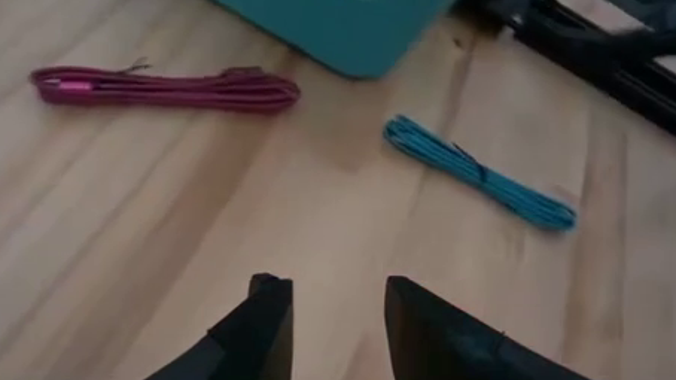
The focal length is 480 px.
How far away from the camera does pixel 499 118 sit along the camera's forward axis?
442 millimetres

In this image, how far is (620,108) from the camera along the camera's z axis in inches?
20.78

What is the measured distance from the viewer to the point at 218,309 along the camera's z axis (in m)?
0.260

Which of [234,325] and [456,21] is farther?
[456,21]

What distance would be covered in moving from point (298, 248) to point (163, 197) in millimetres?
88

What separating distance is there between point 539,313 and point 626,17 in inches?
18.89

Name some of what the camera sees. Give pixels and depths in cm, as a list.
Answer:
- bin [343,14]: 33.5 cm

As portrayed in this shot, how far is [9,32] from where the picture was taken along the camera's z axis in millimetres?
299

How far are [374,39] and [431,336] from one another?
0.301 meters

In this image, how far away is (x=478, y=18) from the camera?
0.513 m

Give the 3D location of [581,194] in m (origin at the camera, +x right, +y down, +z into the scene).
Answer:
(0.209, 0.004, 0.430)

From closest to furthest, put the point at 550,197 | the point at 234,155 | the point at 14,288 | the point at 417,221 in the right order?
1. the point at 14,288
2. the point at 234,155
3. the point at 417,221
4. the point at 550,197

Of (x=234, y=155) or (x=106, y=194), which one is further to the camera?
(x=234, y=155)

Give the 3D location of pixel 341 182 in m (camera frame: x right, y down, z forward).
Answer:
(0.002, -0.005, 0.338)

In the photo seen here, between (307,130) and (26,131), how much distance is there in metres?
0.179

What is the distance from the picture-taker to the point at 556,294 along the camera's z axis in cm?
36.0

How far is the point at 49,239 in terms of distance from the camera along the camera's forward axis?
0.244m

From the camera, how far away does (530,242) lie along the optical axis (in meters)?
0.378
